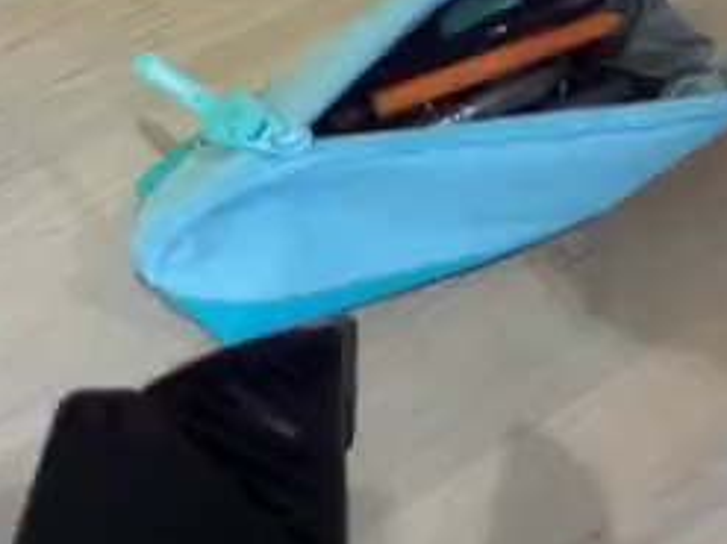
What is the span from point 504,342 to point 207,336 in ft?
0.386

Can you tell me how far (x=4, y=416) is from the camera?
1.263 ft

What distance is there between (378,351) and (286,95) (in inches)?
4.70

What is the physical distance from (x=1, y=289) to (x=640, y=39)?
0.878ft

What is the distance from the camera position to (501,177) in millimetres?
358

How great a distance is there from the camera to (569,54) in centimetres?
42.8

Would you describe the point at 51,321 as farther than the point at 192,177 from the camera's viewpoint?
Yes

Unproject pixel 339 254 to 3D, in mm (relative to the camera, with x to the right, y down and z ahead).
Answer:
(-8, -6, 377)

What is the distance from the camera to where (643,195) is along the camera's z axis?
0.457 meters

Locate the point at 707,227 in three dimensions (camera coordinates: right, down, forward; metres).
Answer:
(0.147, -0.019, 0.459)

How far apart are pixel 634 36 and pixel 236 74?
16.1 cm

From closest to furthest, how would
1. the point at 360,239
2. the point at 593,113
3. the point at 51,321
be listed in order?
1. the point at 593,113
2. the point at 360,239
3. the point at 51,321

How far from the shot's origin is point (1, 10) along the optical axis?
424mm

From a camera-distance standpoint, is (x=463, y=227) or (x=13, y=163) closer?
(x=463, y=227)

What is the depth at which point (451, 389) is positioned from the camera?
41.9cm

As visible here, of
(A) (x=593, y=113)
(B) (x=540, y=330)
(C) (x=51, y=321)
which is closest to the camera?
(A) (x=593, y=113)

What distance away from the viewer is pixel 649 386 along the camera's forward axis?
435mm

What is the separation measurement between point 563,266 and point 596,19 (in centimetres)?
10.0

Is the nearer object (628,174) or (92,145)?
(628,174)

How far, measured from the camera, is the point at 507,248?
0.406 meters

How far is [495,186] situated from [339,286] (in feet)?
0.229

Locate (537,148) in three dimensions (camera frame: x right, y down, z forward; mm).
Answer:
(56, -40, 346)

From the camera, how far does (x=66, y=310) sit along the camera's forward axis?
39.9 cm
